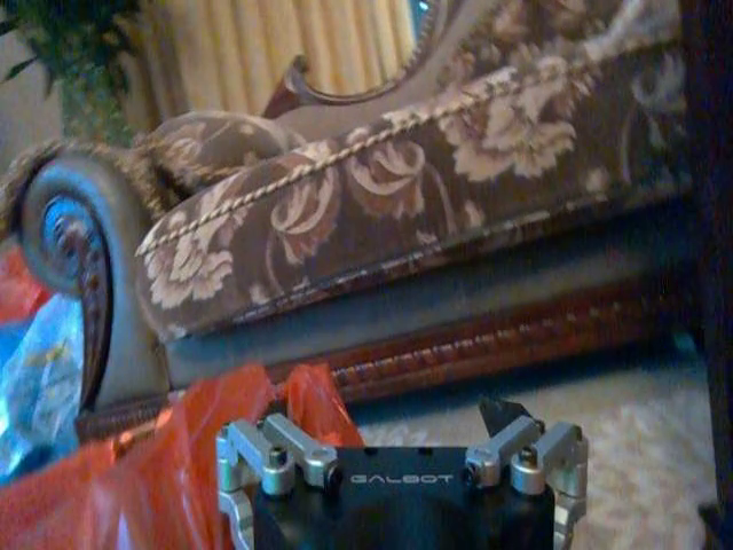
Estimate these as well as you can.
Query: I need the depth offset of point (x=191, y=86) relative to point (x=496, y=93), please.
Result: Point (x=191, y=86) is farther by 176.3 centimeters.
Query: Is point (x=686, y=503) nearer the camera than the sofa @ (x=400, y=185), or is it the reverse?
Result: Point (x=686, y=503), I think.
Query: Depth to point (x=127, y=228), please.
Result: Approximately 81.8 centimeters.
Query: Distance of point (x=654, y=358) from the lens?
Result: That's 73.6 centimeters.
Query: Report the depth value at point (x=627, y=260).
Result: About 65.3 centimeters.
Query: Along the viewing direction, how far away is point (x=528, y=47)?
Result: That's 114.6 centimeters.
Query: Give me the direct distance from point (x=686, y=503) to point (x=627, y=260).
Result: Looks like 31.3 centimeters.
